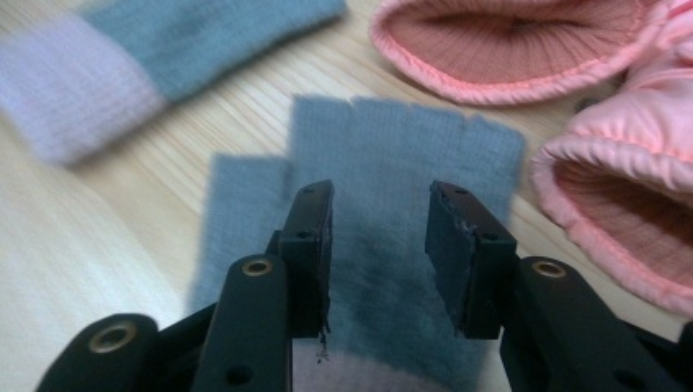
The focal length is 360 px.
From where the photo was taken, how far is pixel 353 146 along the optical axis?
0.473 ft

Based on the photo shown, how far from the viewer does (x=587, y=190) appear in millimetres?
113

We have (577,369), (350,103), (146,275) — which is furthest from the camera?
(350,103)

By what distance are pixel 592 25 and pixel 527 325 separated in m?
0.122

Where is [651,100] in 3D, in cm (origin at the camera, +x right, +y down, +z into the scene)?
(8.3, -2.6, 9.6)

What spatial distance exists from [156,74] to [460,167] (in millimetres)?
134

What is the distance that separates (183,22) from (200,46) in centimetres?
2.0

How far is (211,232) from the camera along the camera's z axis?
0.134 metres

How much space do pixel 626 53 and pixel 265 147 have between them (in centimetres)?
13.7

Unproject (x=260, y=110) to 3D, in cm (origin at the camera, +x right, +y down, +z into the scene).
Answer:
(-3.9, -3.9, 16.1)

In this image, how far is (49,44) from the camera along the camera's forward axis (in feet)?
0.530

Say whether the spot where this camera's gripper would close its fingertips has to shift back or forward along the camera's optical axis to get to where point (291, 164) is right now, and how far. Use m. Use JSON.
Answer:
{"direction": "forward", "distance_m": 0.034}

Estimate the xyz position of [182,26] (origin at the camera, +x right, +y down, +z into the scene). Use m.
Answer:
(-0.079, -0.082, 0.171)

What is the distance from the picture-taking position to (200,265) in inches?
5.06

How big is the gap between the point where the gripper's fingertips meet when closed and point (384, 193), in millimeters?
24

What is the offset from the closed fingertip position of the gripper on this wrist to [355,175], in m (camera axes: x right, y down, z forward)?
(-0.005, -0.014, 0.027)

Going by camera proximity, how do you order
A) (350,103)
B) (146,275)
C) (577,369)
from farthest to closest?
(350,103)
(146,275)
(577,369)

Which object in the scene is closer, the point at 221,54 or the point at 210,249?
the point at 210,249

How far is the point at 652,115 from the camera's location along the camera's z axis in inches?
3.60

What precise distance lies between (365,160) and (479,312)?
80 mm

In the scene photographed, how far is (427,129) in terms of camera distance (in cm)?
14.3

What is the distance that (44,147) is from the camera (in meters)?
0.135

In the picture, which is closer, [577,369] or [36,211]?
[577,369]

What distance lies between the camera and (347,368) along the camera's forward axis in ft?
0.365

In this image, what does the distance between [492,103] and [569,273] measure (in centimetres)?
9.6

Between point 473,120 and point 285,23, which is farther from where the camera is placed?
point 285,23

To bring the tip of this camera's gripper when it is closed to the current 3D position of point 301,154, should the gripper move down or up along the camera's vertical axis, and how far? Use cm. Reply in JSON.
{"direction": "up", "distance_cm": 2.4}
